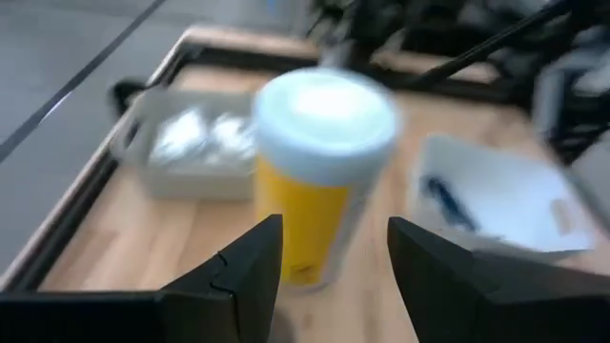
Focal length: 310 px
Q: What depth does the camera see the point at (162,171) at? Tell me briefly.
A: The z-distance from the camera to the point at (162,171) is 364 mm.
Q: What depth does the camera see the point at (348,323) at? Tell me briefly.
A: The z-distance from the camera to the point at (348,323) is 325 mm.
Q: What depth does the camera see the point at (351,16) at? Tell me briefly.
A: The z-distance from the camera to the point at (351,16) is 429 mm.
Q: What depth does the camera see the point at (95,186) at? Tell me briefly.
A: The z-distance from the camera to the point at (95,186) is 392 mm.
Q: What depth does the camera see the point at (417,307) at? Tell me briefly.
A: The z-distance from the camera to the point at (417,307) is 83 mm.
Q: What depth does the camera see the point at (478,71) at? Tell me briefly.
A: The z-distance from the camera to the point at (478,71) is 747 mm.
